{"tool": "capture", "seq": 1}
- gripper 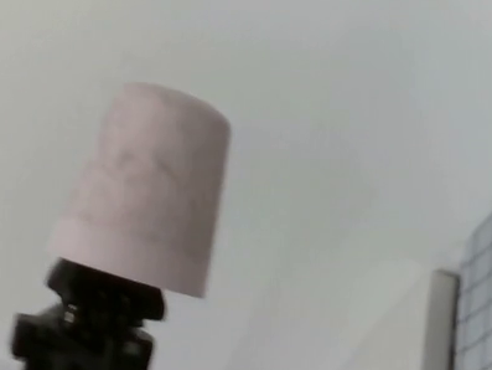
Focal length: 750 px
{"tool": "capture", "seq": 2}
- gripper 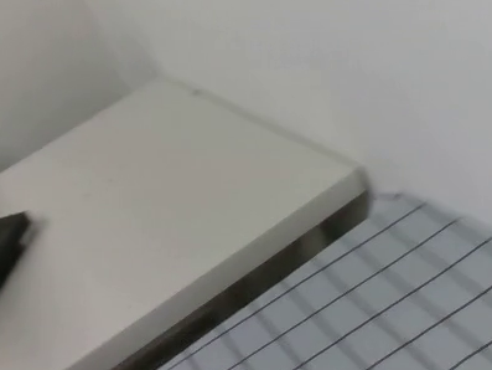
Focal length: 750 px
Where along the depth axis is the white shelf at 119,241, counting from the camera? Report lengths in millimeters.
920
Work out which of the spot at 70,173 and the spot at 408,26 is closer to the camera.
spot at 408,26
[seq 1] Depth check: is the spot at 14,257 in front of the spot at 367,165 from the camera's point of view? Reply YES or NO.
NO
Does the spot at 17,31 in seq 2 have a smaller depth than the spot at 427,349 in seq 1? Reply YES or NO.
NO
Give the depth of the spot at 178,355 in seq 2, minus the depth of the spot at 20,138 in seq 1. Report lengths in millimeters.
-149
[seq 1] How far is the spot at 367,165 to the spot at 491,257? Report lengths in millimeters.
165
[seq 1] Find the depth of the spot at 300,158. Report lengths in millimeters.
864
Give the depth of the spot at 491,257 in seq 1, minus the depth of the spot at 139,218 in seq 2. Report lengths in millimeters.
-148
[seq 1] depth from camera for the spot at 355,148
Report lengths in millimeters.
831
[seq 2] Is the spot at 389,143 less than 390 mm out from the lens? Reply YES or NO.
NO
